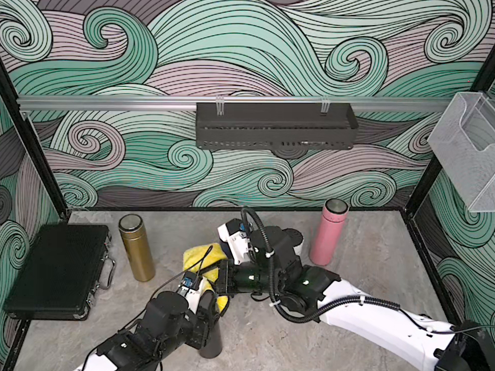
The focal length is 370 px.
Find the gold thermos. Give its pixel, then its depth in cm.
(131, 229), 89.8 cm
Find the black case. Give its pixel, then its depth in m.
(61, 274), 1.002 m
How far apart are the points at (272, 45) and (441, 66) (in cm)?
42.9
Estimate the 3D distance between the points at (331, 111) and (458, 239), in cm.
51.9
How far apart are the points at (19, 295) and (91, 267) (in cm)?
19.2
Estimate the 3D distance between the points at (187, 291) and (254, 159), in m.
0.58
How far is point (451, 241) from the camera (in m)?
1.08
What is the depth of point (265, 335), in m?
0.95
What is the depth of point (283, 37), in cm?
86.2
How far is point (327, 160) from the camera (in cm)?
114.5
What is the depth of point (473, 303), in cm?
98.2
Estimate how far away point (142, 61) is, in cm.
90.6
